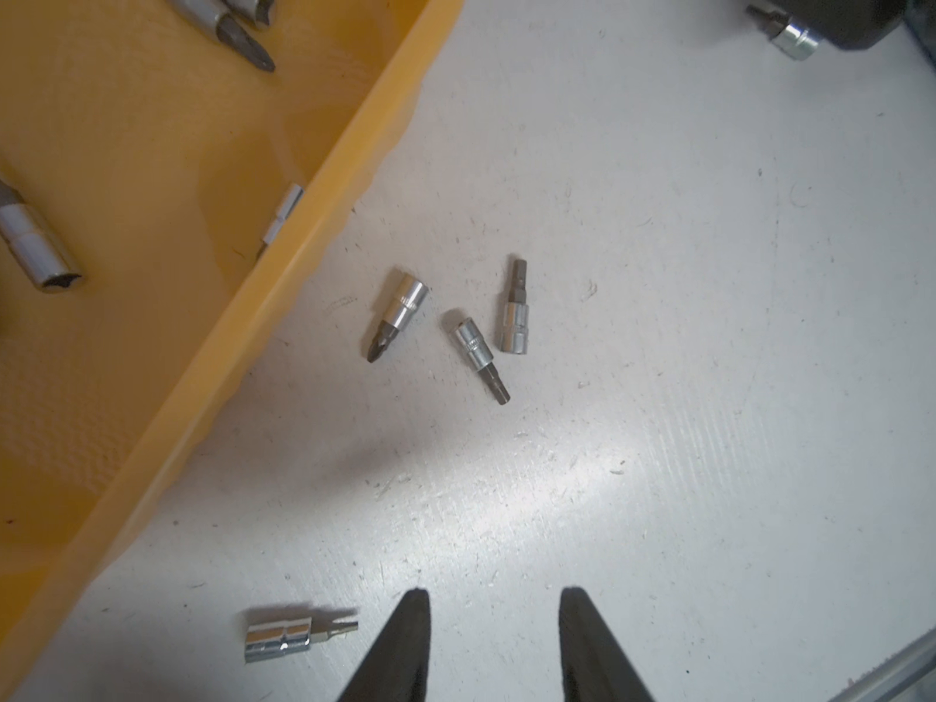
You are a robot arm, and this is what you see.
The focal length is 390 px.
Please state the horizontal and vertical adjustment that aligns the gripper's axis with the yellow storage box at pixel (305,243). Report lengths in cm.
left by 3.2 cm; up by 7.2 cm
